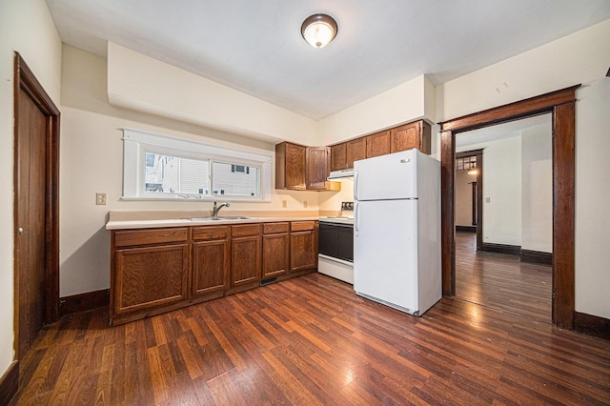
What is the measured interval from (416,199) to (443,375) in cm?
140

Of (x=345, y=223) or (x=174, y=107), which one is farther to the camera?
(x=345, y=223)

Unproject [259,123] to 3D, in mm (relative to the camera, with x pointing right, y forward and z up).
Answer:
(-647, 3221, 1138)

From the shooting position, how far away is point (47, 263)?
2055mm

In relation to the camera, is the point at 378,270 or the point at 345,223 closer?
the point at 378,270

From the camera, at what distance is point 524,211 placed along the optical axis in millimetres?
4453

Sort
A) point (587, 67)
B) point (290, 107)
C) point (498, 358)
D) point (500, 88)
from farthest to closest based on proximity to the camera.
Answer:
point (290, 107)
point (500, 88)
point (587, 67)
point (498, 358)

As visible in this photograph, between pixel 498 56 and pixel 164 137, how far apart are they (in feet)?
12.4

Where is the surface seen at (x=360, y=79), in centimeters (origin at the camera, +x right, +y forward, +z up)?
(68, 274, 150)

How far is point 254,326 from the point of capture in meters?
2.03

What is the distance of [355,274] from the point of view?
2744 mm

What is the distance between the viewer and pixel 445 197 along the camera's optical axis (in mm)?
2705

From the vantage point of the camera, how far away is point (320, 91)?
304 centimetres

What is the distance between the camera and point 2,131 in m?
1.22

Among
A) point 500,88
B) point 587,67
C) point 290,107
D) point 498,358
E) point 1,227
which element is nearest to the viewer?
point 1,227

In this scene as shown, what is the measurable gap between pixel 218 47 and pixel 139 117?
1.25m

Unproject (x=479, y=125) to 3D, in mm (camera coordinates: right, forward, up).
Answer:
(1962, 2527, 871)

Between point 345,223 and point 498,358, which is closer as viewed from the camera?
point 498,358

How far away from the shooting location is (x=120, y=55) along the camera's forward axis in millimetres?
2213

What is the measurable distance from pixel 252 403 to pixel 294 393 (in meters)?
0.24

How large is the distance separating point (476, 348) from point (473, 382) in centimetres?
44

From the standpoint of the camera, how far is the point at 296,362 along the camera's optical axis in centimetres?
156

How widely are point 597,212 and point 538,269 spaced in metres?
2.66
